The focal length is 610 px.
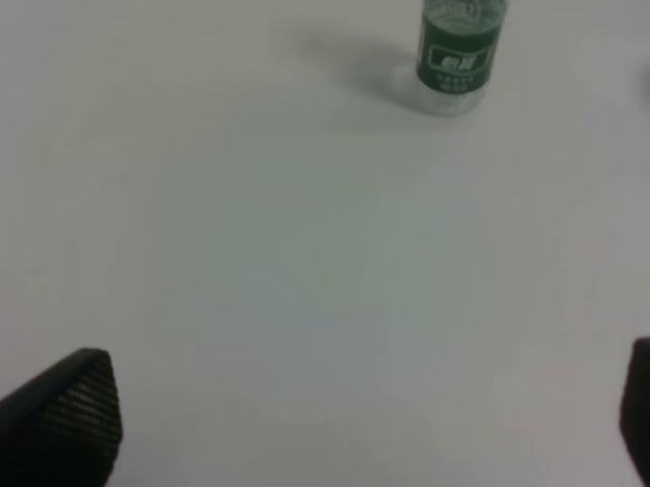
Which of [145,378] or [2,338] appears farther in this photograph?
[2,338]

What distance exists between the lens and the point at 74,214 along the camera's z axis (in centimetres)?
41.0

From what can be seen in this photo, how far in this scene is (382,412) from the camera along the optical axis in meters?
0.33

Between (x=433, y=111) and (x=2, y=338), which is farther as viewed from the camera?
(x=433, y=111)

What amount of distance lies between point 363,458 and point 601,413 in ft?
0.72

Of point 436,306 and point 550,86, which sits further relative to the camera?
point 550,86

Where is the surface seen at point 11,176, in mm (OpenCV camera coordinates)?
(-221, -49, 431)

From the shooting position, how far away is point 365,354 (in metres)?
0.35

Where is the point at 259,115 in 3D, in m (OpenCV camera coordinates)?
(-0.054, -0.101, 0.472)

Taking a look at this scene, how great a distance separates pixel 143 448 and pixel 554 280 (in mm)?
328

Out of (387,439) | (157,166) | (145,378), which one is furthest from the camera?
(157,166)

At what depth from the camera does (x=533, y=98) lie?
0.49 meters

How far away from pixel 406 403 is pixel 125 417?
0.26m

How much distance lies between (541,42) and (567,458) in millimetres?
364

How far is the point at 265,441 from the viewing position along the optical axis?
1.038ft

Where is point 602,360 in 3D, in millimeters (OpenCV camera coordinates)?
(48, 20, 109)

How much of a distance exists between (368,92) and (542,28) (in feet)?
0.59

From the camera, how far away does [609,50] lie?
0.53m

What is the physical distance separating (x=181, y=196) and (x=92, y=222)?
2.32 inches

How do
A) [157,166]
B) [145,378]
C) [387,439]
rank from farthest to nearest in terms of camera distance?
[157,166] > [387,439] > [145,378]

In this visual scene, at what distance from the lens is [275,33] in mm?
535

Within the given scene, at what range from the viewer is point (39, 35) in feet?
1.74

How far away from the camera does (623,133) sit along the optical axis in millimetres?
462
